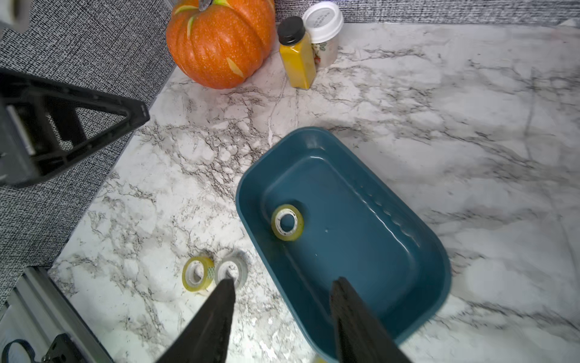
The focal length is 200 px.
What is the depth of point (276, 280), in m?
0.23
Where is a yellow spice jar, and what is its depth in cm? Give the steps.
Location: (297, 54)
Edges: (281, 56), (312, 50)
Size in pixels = sqrt((312 - 281)**2 + (56 - 50)**2) = 32 px
Actual size ~ 5.5 cm
Distance = focal length * actual size / size in pixels = 200 * 5.5 / 32 = 34.4 cm
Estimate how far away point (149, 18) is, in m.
0.50
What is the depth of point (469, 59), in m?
0.33
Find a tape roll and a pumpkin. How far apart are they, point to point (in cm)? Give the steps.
Tape roll: at (287, 209), depth ~ 30.9 cm
Pumpkin: at (220, 40), depth ~ 34.3 cm
Offset in the image plane ~ 28.3 cm
Depth offset = 34.3 - 30.9 = 3.4 cm
Straight-line distance = sqrt(offset in the image plane**2 + depth offset**2) = sqrt(28.3**2 + 3.4**2) = 28.5 cm
